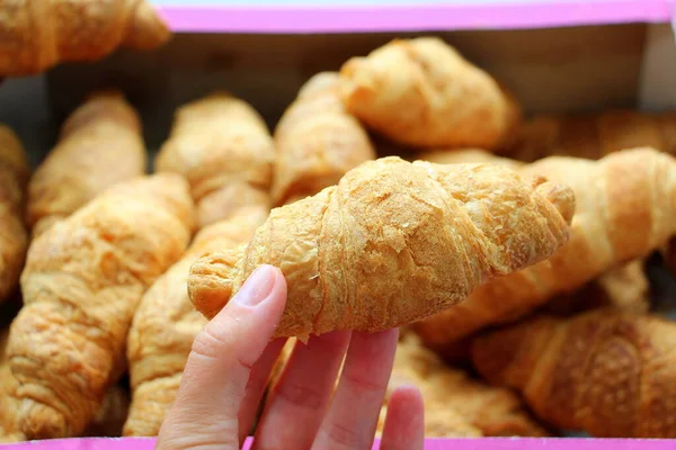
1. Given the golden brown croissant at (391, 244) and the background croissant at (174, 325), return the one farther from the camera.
background croissant
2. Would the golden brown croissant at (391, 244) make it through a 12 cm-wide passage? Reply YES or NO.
YES.
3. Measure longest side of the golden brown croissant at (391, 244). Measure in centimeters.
12.6
